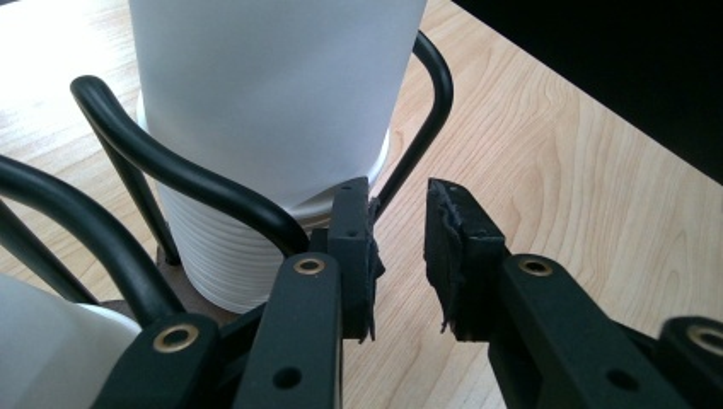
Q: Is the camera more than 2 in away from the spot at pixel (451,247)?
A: Yes.
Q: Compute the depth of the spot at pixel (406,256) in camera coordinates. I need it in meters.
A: 0.224 m.
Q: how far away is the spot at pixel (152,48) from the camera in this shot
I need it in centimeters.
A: 7.4 cm.
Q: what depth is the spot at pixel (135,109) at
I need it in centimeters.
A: 22.6 cm.
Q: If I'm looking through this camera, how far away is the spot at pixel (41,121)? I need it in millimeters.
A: 208 mm.
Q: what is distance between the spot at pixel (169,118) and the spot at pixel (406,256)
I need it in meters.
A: 0.165 m.
